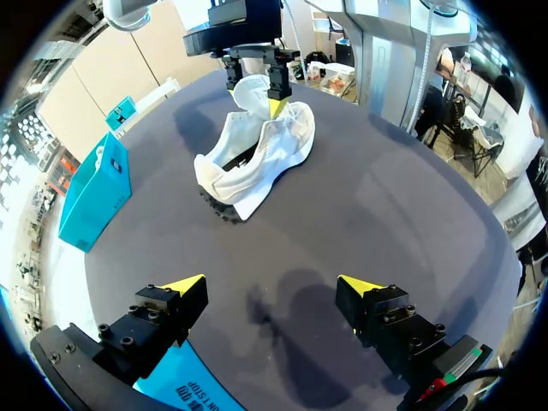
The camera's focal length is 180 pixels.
depth diff the surface at (289, 348) - the surface at (339, 300): 100 millimetres
deeper object, the surface at (303, 101) vs the surface at (312, 217): The surface at (303, 101)
Distance (the surface at (142, 247), the surface at (303, 101)): 556 millimetres
